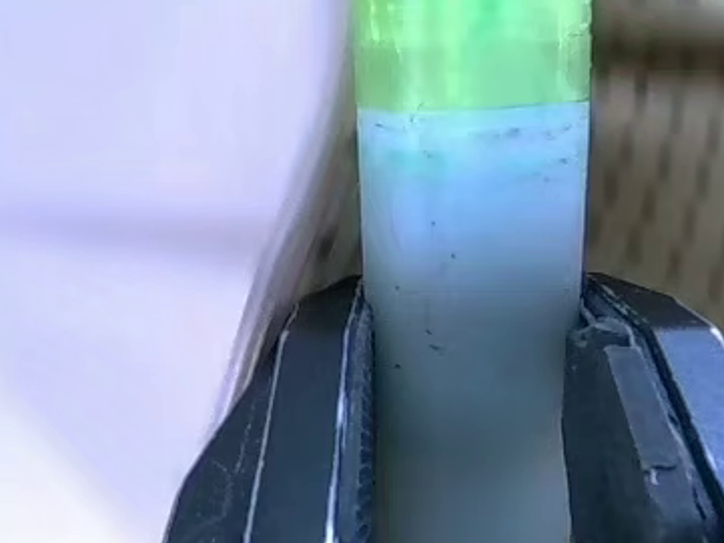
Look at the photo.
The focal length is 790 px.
the spot at pixel x=11, y=409 depth (from camera): 6.1 inches
measured depth of the green-capped marker at x=476, y=151: 3.1 inches
the spot at pixel x=396, y=375 camera depth: 3.4 inches
